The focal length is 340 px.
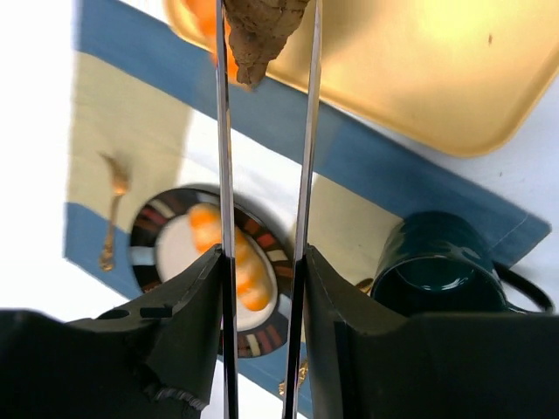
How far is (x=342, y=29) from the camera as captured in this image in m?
0.264

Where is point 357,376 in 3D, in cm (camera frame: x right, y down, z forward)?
(1.3, 2.7, 5.6)

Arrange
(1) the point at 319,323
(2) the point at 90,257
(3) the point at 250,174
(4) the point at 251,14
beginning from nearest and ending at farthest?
(1) the point at 319,323 → (4) the point at 251,14 → (3) the point at 250,174 → (2) the point at 90,257

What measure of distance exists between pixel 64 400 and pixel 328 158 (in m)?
0.283

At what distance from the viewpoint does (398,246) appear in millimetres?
258

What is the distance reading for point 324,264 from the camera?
0.388 feet

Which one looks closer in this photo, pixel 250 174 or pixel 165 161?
pixel 250 174

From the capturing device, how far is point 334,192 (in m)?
0.317

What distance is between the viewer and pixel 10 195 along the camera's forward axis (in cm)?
50.2

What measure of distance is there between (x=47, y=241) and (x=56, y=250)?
0.061ft

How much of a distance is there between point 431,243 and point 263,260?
17.8cm

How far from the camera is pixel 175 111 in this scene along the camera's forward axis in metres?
0.343

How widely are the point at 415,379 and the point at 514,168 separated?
11.24 inches

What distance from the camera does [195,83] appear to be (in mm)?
322

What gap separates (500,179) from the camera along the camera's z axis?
26.8cm

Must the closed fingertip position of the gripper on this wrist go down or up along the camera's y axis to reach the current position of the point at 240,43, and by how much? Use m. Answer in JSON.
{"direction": "up", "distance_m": 0.113}

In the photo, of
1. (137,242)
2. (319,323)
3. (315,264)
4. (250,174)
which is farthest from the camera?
(137,242)

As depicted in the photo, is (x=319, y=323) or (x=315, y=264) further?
(x=315, y=264)

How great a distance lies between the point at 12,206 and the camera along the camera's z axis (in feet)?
1.676

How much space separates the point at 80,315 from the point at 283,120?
0.492 meters

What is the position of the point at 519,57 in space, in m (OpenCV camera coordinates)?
(0.165, -0.109, 0.233)

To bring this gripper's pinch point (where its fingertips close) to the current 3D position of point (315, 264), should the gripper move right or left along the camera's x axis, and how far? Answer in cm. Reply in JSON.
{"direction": "right", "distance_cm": 1.9}

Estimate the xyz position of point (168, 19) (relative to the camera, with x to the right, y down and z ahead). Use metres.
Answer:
(-0.100, -0.174, 0.302)

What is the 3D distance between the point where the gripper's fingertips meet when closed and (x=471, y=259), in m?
0.150

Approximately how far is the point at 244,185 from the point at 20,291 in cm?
52.9

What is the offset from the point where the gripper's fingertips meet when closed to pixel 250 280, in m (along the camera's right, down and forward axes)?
(-0.024, 0.051, 0.199)
